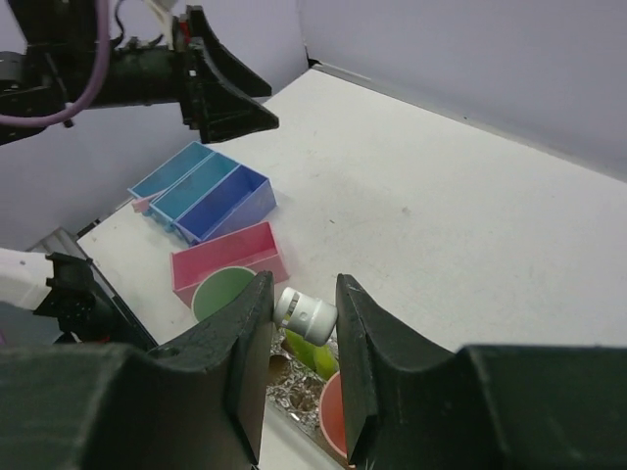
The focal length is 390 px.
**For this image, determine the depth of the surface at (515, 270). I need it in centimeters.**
57.1 cm from the camera.

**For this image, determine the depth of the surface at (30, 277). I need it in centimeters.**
48.9 cm from the camera.

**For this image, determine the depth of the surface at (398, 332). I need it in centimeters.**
8.8 cm from the camera.

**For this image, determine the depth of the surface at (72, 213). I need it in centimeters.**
80.3 cm from the camera.

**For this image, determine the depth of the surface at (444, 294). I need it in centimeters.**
56.8 cm from the camera.

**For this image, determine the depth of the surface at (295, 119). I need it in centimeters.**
89.0 cm from the camera.

